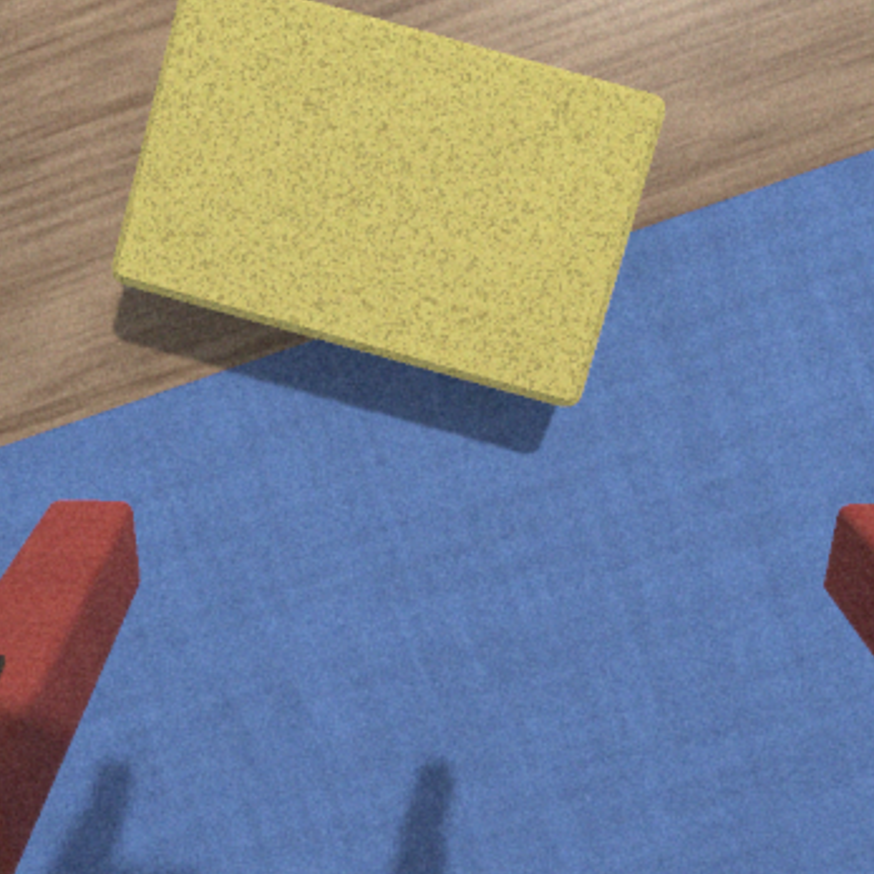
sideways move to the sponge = 0.4 inches left
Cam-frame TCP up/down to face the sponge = Up
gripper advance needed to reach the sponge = 5.1 inches
